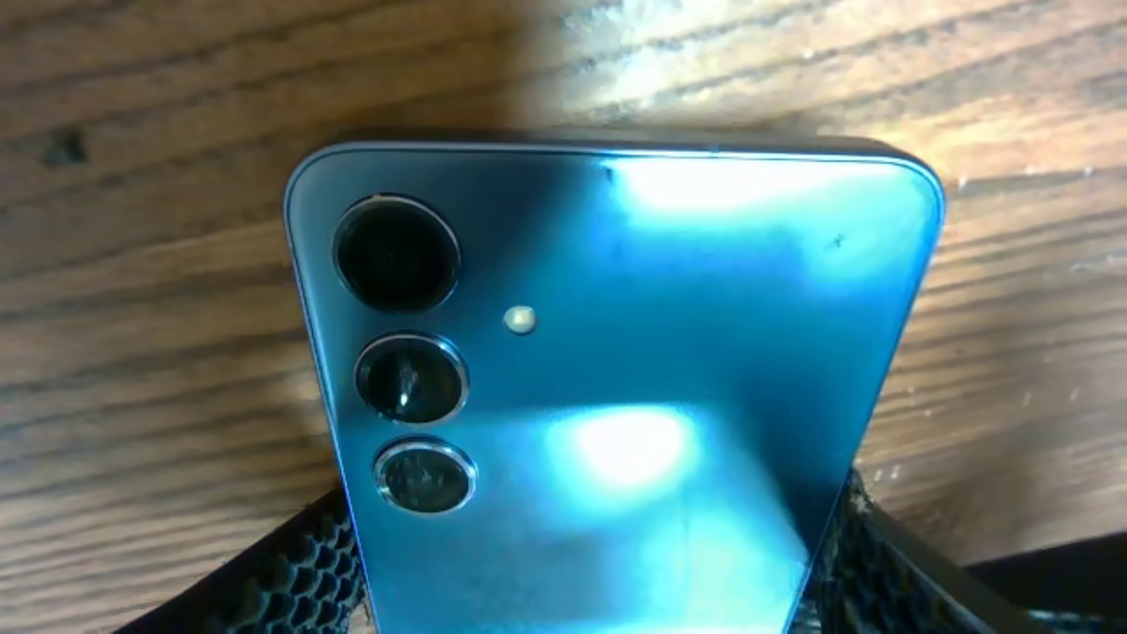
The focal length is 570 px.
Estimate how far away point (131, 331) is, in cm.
7.3
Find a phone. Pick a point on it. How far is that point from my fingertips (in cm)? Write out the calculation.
Where the fingertips would meet: pixel (559, 520), depth ≈ 9.5 cm
Phone: pixel (608, 309), depth ≈ 7.0 cm
Forward = object depth - fingertip depth = 7.0 - 9.5 = -2.5 cm
Right of the fingertips ≈ 0.6 cm
Down from the fingertips ≈ -3.5 cm
Straight-line distance = √(forward² + right² + down²) = √((-2.5)² + 0.6² + (-3.5)²) = 4.3 cm
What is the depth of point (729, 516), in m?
0.09
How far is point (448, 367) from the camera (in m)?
0.07
